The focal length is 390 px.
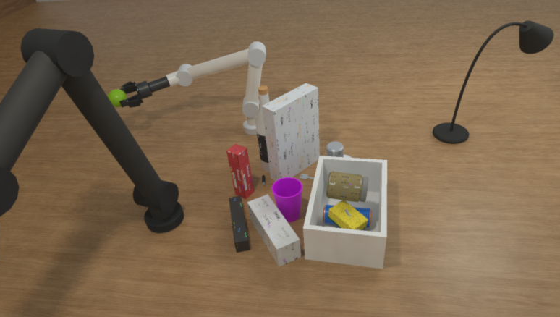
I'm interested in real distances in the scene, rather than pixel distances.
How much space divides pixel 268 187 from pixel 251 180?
2.90 inches

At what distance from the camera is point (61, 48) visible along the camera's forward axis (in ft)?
2.370

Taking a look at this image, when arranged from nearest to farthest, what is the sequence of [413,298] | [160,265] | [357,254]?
[413,298]
[357,254]
[160,265]

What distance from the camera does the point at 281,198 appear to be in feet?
3.520

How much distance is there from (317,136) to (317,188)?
0.278 metres

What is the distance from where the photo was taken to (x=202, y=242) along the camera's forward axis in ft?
3.641

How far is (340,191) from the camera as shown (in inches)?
40.56

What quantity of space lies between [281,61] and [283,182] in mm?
1110

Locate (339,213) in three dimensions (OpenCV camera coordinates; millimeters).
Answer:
(159, 145, 1031)

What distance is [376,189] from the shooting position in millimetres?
1207

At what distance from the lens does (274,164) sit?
1.248 metres

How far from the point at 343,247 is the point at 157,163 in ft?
2.592

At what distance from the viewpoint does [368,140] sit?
1437 mm

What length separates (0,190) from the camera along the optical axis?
625 mm

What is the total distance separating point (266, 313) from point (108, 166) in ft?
2.843

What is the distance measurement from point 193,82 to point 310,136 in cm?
91.4

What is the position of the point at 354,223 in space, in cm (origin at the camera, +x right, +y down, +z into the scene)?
(19.4, 16.8, 100.7)

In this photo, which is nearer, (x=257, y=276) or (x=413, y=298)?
(x=413, y=298)

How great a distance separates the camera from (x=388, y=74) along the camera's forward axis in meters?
1.855

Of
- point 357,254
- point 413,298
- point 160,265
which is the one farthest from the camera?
point 160,265

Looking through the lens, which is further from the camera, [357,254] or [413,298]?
[357,254]

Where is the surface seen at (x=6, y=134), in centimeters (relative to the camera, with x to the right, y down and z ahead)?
(-45.8, -3.9, 65.1)
